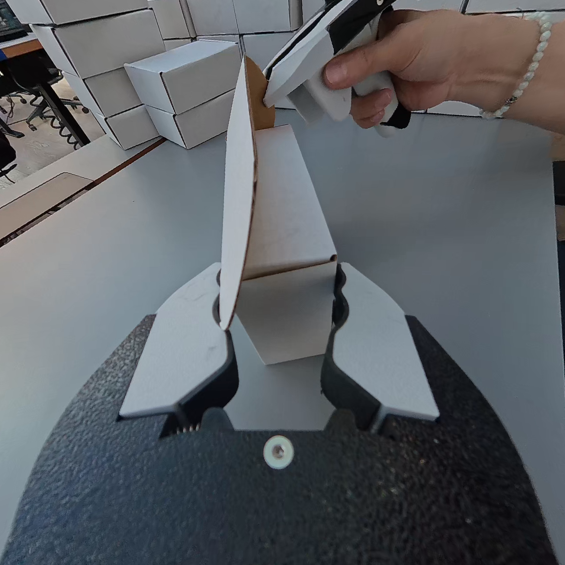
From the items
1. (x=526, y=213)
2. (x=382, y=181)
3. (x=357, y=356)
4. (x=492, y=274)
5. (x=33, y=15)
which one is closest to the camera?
(x=357, y=356)

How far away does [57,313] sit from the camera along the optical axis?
0.241 metres

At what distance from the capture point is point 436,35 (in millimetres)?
180

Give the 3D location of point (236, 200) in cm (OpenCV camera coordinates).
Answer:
(-2.0, -3.6, 10.5)

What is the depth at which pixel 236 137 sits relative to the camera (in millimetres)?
117

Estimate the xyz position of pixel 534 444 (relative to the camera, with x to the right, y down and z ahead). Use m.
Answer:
(0.146, 0.093, 0.141)

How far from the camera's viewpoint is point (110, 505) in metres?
0.041

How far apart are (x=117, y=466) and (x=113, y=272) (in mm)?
272

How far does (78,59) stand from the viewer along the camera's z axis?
14.05 inches

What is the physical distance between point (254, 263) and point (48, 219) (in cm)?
41.3

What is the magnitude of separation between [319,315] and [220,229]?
0.650ft

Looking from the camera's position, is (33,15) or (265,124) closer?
(265,124)

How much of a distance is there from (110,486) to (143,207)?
366 millimetres

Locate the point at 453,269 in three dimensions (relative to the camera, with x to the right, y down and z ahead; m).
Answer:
(0.153, -0.012, 0.220)

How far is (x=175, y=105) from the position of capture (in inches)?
14.92

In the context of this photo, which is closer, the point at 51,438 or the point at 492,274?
the point at 51,438

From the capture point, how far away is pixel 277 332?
149mm

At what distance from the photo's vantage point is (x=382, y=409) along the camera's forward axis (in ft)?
0.198

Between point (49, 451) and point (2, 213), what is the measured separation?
520mm

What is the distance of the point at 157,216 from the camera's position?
12.72 inches

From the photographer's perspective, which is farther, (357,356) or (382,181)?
(382,181)

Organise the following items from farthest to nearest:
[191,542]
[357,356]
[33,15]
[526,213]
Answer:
[33,15] > [526,213] > [357,356] > [191,542]

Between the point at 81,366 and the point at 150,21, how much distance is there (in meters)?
0.529
